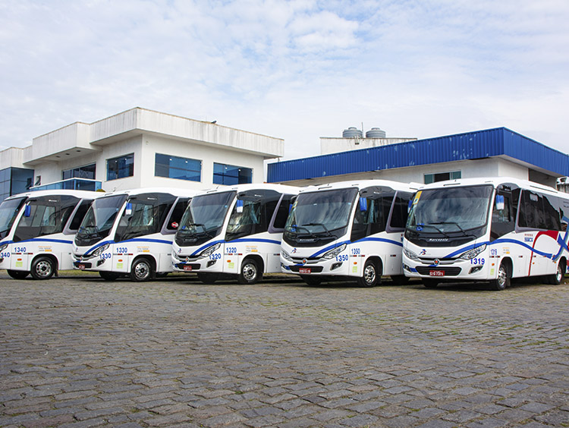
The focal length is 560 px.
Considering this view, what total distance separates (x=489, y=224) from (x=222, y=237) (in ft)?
24.2

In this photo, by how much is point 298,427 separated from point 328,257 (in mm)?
11416

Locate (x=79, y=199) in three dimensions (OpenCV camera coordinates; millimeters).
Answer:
(-7112, -486, 19422)

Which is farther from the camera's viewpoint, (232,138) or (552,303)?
(232,138)

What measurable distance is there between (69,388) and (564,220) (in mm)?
17049

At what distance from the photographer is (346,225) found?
608 inches

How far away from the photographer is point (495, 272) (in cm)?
1417

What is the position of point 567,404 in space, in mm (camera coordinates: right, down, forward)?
(2253, 1517, 4457)

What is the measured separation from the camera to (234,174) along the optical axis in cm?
3547

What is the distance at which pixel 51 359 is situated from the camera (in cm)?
597

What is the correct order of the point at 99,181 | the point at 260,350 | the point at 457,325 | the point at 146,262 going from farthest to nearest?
the point at 99,181 → the point at 146,262 → the point at 457,325 → the point at 260,350

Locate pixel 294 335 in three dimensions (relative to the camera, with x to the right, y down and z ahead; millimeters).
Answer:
(139, 1639, 7590)

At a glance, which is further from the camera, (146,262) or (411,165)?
(411,165)

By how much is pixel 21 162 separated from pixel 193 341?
38971 mm

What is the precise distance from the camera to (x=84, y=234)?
1791 centimetres

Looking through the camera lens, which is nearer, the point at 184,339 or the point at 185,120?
the point at 184,339

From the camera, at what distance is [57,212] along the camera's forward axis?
61.3 ft

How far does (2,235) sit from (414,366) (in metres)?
15.8

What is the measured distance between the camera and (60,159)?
3766 centimetres

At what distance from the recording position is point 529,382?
203 inches

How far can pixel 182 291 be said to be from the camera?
1402 centimetres

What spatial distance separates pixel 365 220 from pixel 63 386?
11831 millimetres

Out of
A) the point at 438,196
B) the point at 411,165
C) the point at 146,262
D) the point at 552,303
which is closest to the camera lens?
the point at 552,303
